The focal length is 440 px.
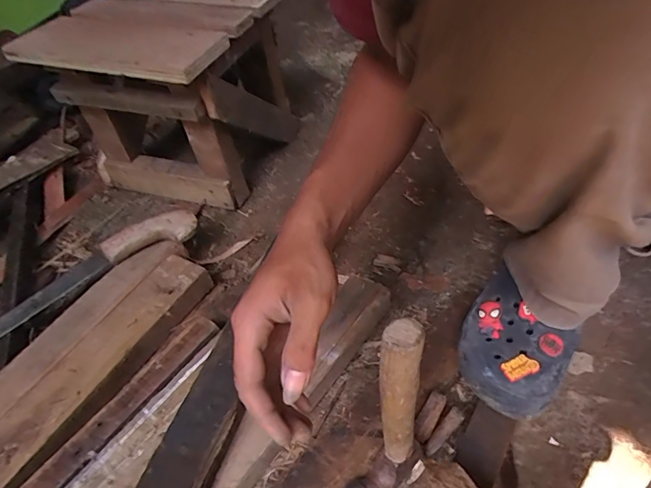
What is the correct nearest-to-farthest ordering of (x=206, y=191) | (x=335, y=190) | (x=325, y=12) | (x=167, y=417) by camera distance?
(x=335, y=190) < (x=167, y=417) < (x=206, y=191) < (x=325, y=12)

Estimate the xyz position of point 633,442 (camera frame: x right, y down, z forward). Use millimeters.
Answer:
(316, 203, 424)

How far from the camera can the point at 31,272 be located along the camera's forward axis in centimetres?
69.5

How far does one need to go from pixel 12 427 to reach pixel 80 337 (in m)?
0.112

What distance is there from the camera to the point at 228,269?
2.218ft

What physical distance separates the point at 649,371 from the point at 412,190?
0.414 m

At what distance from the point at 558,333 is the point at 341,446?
9.26 inches

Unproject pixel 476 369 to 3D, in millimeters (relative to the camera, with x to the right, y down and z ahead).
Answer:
(142, 118, 400)

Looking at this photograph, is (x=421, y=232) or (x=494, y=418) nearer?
(x=494, y=418)

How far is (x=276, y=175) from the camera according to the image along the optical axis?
807mm

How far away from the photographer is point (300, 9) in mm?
1334

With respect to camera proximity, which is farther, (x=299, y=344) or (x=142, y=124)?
(x=142, y=124)

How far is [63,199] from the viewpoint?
789mm

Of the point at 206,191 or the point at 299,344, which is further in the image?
the point at 206,191

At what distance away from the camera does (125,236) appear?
61.9cm

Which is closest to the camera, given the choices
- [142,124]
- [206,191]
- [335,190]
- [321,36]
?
[335,190]

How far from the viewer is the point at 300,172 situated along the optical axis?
0.770 metres

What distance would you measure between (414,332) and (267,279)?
10.5 cm

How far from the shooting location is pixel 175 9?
26.71 inches

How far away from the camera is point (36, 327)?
2.047 ft

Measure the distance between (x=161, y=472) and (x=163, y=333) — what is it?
203mm

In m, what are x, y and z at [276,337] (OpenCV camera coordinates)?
(-0.034, 0.067, 0.311)

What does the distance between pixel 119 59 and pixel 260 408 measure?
485mm
